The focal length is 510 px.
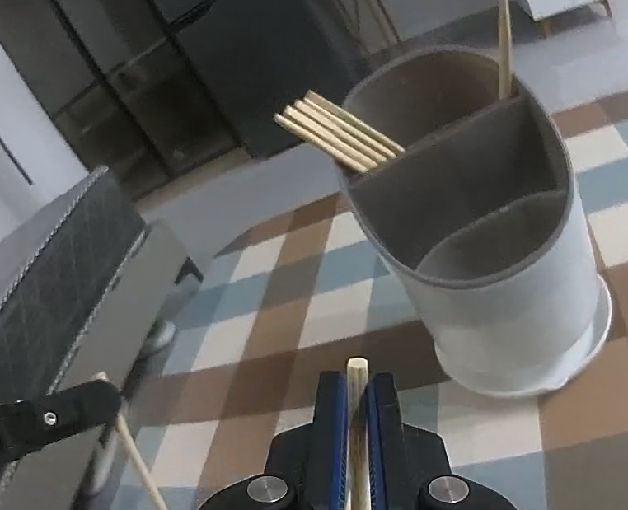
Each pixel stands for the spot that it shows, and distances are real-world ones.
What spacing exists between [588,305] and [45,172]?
260.5cm

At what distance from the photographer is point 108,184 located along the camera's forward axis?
3.794ft

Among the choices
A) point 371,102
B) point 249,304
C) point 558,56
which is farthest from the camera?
point 558,56

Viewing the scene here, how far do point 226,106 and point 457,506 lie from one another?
6.252 feet

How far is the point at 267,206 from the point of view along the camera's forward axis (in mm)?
1620

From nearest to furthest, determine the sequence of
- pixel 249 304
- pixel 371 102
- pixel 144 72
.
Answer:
pixel 371 102 < pixel 249 304 < pixel 144 72

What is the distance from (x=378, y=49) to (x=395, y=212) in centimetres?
203.6

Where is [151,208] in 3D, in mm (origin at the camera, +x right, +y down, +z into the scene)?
(-750, -214, 2248)

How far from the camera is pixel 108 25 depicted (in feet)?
5.854

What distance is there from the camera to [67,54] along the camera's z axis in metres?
1.891

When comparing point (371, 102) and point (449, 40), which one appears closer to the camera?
point (371, 102)

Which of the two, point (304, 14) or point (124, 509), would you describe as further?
point (304, 14)

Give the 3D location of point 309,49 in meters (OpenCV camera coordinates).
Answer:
(-0.025, -0.719, 1.678)

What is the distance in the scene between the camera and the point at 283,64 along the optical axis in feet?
5.665

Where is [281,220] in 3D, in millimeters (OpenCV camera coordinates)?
(-40, -43, 627)

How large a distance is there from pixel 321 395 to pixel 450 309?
140mm

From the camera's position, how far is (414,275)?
23.1cm

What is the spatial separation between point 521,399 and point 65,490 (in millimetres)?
835

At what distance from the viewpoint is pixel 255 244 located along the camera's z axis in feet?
2.020

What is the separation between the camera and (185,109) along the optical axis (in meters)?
1.990

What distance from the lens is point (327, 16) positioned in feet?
5.720

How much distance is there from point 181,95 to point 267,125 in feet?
1.322

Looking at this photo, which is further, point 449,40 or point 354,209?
point 449,40
